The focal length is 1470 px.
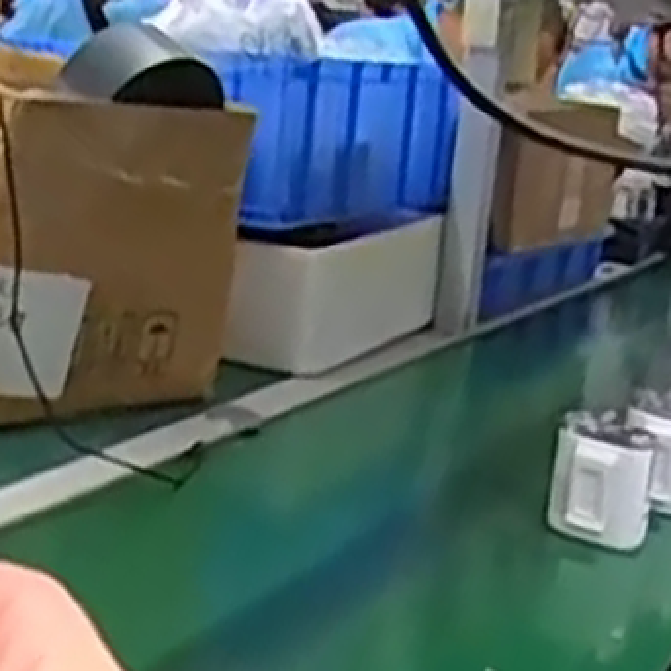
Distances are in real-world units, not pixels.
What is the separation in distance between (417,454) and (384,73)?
1.281 ft

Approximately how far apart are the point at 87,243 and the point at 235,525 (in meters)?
0.407

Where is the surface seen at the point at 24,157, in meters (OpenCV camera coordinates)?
(-0.237, -0.135, 1.100)

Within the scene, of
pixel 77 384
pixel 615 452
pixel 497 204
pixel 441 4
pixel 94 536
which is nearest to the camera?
pixel 615 452

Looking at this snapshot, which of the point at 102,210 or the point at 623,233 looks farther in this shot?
the point at 623,233

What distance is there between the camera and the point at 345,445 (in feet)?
4.726

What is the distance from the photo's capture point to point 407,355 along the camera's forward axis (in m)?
1.589

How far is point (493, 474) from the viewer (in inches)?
61.42

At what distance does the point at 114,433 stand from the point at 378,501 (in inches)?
13.77

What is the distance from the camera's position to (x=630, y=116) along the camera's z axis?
9.051 feet

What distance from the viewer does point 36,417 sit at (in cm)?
107.3

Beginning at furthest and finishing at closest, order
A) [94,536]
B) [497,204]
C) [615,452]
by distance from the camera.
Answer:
[497,204] → [94,536] → [615,452]

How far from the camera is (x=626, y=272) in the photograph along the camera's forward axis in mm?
2300

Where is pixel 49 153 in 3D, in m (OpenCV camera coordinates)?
(-0.219, -0.139, 1.108)

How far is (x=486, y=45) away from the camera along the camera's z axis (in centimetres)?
160.4

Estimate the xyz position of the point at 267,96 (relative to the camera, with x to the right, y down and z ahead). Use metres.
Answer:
(-0.066, -0.231, 1.411)

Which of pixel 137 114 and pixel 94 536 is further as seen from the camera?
pixel 94 536

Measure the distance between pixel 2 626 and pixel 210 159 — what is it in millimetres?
974

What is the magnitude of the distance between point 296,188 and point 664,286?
3.653 ft

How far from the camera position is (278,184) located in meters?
1.436

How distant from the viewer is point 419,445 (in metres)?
1.497

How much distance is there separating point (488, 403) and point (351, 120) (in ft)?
1.107

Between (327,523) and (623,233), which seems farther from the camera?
(623,233)
